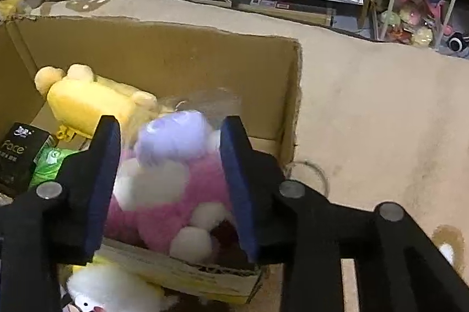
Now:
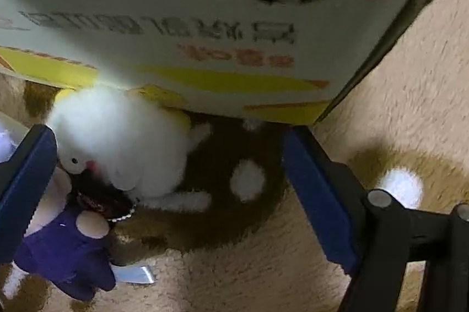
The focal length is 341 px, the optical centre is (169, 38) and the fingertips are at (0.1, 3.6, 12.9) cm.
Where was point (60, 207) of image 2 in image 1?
out of view
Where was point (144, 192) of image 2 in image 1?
out of view
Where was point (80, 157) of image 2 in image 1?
[90, 303]
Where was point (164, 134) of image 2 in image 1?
[147, 299]
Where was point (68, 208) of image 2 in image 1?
out of view
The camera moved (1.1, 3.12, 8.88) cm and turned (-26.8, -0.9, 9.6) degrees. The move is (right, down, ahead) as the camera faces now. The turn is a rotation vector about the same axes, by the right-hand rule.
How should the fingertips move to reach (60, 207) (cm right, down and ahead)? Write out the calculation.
Same point in image 1: out of view, so can't triangulate
Depth by eye ≈ 13.1 cm
Right of the camera ≈ -4.8 cm
Down from the camera ≈ 7.4 cm
Offset = (right, down, depth) - fingertips = (-4.8, 7.4, 13.1) - (0.1, 3.6, 12.9) = (-4.9, 3.8, 0.2) cm
If I closed now, would that point be between the fingertips? no
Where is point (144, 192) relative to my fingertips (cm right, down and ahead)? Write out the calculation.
Same point in image 1: out of view, so can't triangulate
Depth by eye ≈ 12.7 cm
Right of the camera ≈ -1.0 cm
Down from the camera ≈ 6.2 cm
Offset = (right, down, depth) - fingertips = (-1.0, 6.2, 12.7) - (0.1, 3.6, 12.9) = (-1.1, 2.6, -0.2) cm
If I closed now, would that point be between the fingertips? no
